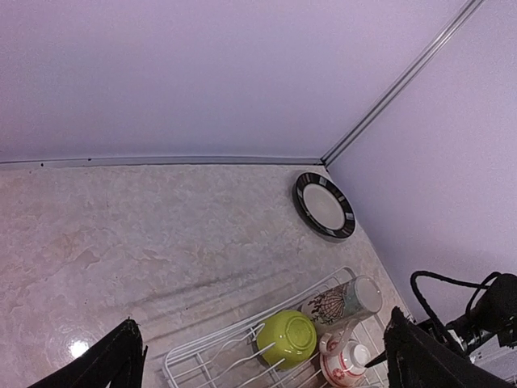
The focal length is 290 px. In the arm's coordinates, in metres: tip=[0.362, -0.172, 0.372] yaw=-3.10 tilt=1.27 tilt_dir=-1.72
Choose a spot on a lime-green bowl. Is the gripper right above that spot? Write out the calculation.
Lime-green bowl: at (289, 329)
Spot straight below the gripper: (134, 383)
Offset right in the picture ≈ 0.225 m
Offset up in the picture ≈ 0.110 m
Picture right, in the arm's axes = (cos(yaw), sin(yaw)) = (cos(-3.10), sin(-3.10)) = (-0.999, -0.042)
Picture up, in the arm's axes = (-sin(yaw), cos(yaw)) = (0.042, -0.999)
Move = offset right × picture right + offset up × picture up = 0.225 × (-0.999, -0.042) + 0.110 × (0.042, -0.999) = (-0.220, -0.119) m
Target = tip + move = (0.362, -0.172) + (-0.220, -0.119) = (0.142, -0.291) m
Length of the move = √((-0.220)² + (-0.119)²) = 0.250 m
Lined up (within 0.02 m)? 0.250 ≥ 0.02, so no
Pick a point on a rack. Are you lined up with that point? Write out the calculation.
Rack: at (223, 359)
Spot straight below the gripper: (134, 383)
Offset right in the picture ≈ 0.139 m
Offset up in the picture ≈ 0.063 m
Picture right, in the arm's axes = (cos(yaw), sin(yaw)) = (cos(-3.10), sin(-3.10)) = (-0.999, -0.042)
Picture up, in the arm's axes = (-sin(yaw), cos(yaw)) = (0.042, -0.999)
Move = offset right × picture right + offset up × picture up = 0.139 × (-0.999, -0.042) + 0.063 × (0.042, -0.999) = (-0.136, -0.069) m
Target = tip + move = (0.362, -0.172) + (-0.136, -0.069) = (0.226, -0.241) m
Length of the move = √((-0.136)² + (-0.069)²) = 0.153 m
Lined up (within 0.02 m)? 0.153 ≥ 0.02, so no
